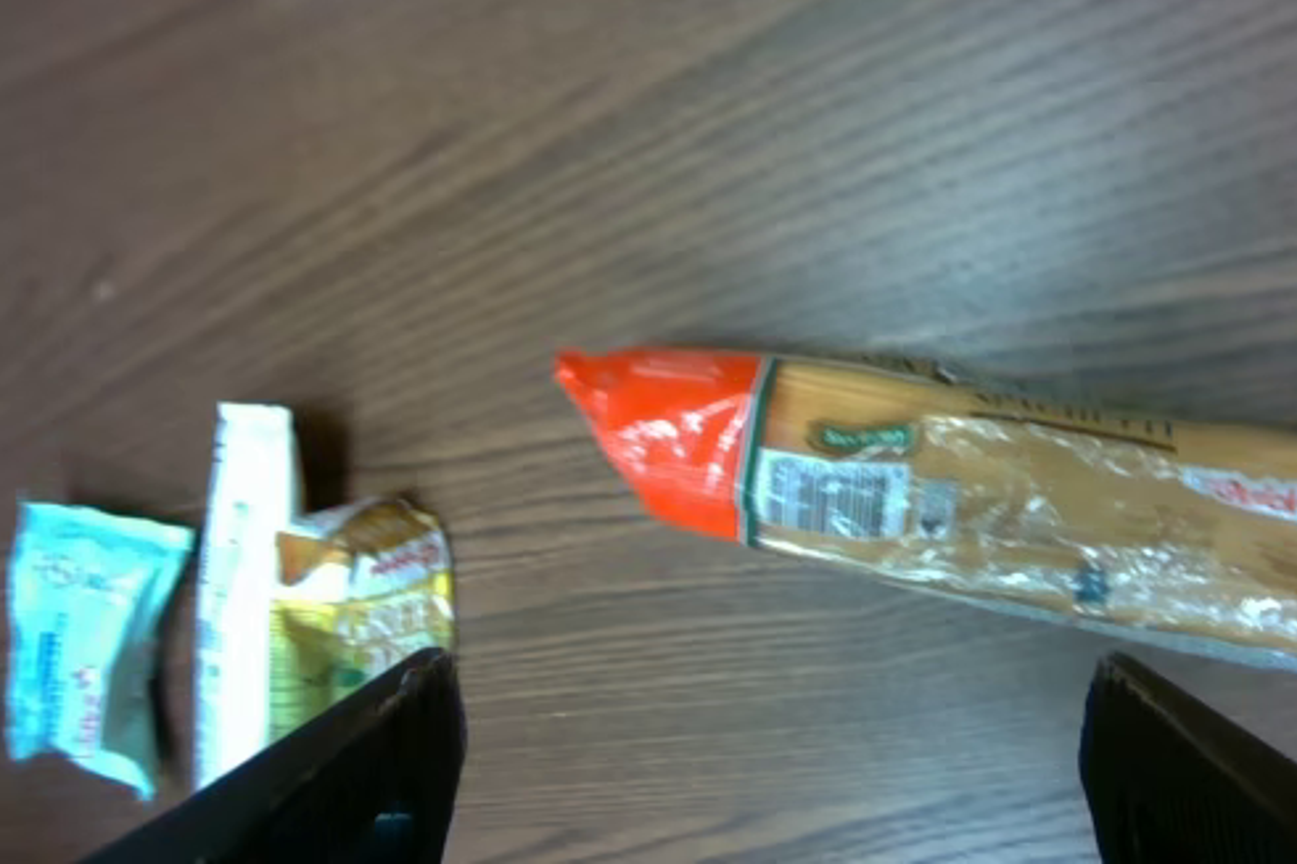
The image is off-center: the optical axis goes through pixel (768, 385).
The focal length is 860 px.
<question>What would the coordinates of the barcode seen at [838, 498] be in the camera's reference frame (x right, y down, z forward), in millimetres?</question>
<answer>(20, 33, 248)</answer>
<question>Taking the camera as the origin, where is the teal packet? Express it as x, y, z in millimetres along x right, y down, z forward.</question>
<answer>(-288, 76, 365)</answer>
